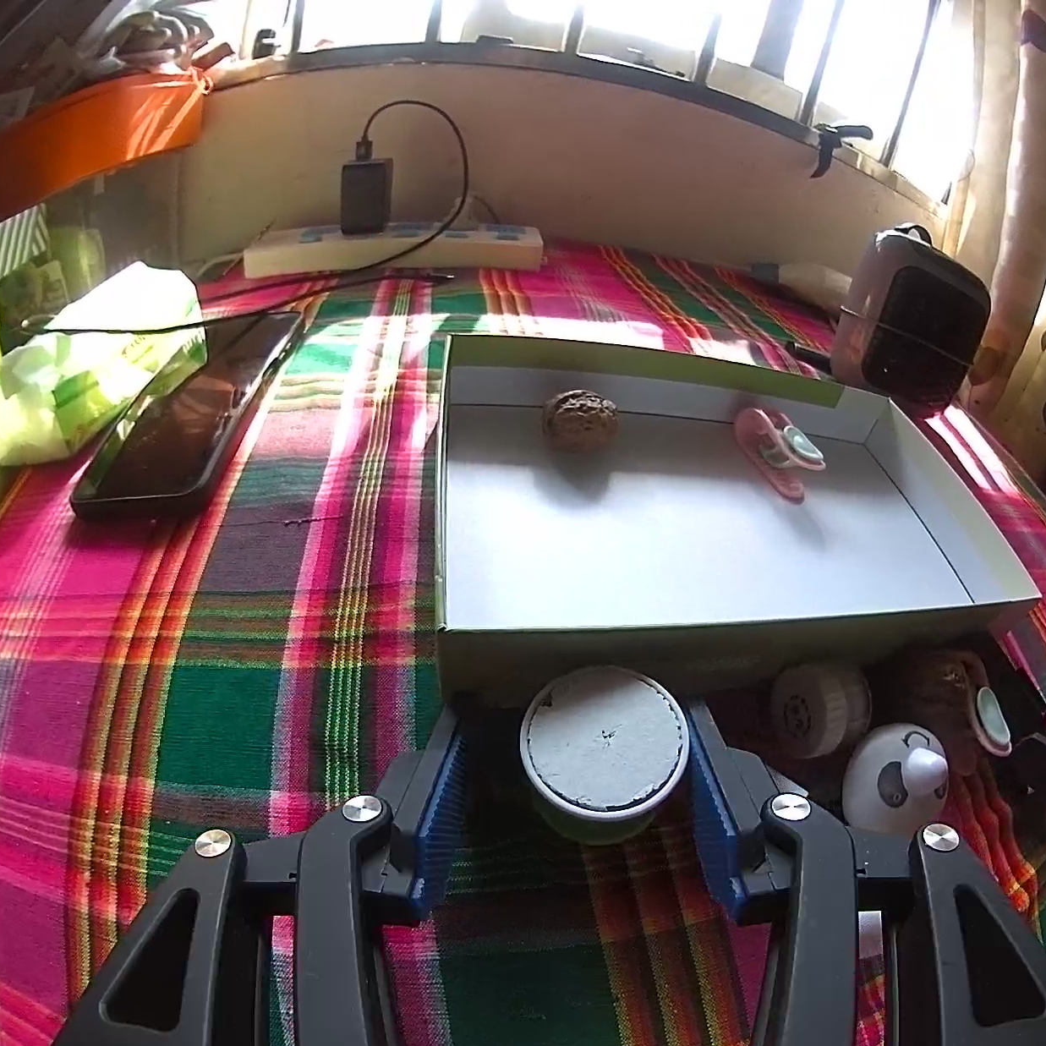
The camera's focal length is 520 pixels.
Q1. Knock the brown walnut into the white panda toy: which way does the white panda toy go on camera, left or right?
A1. right

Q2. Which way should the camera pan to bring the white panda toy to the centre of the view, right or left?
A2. right

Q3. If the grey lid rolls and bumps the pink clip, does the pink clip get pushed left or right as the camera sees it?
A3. right

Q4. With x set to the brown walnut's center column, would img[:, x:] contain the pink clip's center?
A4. yes

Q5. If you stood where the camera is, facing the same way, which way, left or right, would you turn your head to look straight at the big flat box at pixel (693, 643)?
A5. right

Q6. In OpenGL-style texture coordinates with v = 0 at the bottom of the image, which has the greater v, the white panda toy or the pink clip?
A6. the pink clip

